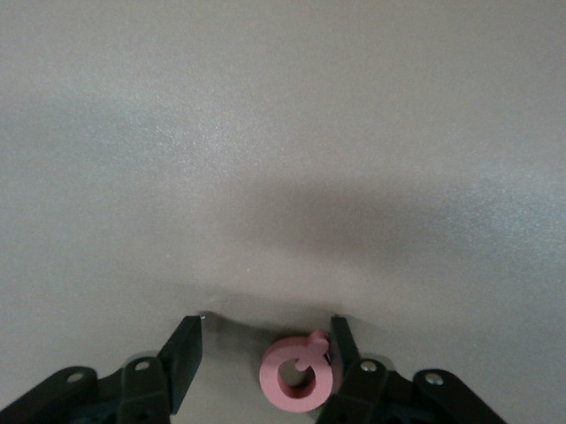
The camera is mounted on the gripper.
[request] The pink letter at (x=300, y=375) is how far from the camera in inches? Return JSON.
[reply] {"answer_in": 6.3}
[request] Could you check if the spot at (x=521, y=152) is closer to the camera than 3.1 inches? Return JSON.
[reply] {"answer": false}
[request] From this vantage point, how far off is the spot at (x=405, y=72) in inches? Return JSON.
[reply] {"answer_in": 5.6}
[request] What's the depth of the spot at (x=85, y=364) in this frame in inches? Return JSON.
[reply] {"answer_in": 6.6}
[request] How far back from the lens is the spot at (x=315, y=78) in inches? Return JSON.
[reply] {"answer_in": 5.7}
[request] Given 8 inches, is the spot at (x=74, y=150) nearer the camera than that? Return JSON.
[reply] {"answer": true}
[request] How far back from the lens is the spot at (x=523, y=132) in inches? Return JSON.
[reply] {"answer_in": 5.6}
